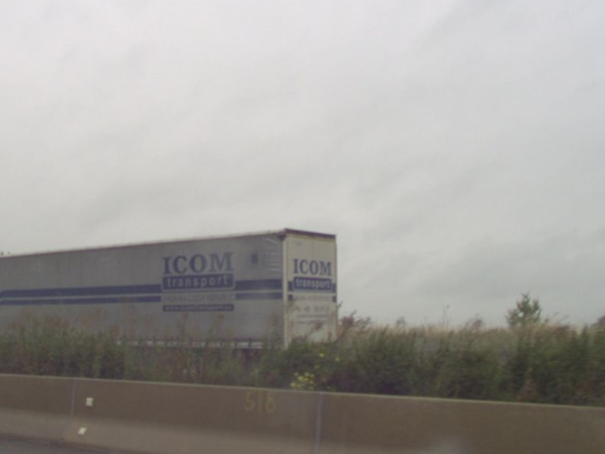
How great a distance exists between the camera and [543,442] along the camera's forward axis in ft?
21.3

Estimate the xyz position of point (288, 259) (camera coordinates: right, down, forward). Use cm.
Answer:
(-41, 83, 2150)

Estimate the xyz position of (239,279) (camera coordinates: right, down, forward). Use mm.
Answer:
(-1742, 1388, 22242)

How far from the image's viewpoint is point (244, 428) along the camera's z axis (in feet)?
26.5

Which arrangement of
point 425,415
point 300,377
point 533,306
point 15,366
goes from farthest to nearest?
point 533,306, point 15,366, point 300,377, point 425,415

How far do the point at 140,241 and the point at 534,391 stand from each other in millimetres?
18533

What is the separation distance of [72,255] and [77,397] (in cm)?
1738

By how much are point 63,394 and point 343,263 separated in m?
11.6

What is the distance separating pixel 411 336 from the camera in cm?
846

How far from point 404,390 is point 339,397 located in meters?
0.94

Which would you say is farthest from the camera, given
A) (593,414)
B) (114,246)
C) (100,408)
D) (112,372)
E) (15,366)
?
(114,246)

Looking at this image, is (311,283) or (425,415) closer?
(425,415)

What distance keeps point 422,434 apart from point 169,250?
57.1 ft

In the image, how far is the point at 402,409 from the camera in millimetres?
7228

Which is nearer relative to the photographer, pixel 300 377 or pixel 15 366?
pixel 300 377

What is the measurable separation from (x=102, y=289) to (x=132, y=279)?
1.33 meters

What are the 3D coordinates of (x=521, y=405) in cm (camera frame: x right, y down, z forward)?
(172, 139, 675)

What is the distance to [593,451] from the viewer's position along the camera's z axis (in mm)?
6358

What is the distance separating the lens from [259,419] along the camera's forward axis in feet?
26.2

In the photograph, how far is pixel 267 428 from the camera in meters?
7.93

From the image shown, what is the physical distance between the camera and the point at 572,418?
255 inches

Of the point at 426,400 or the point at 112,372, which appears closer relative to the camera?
the point at 426,400

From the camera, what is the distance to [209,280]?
22.9 m
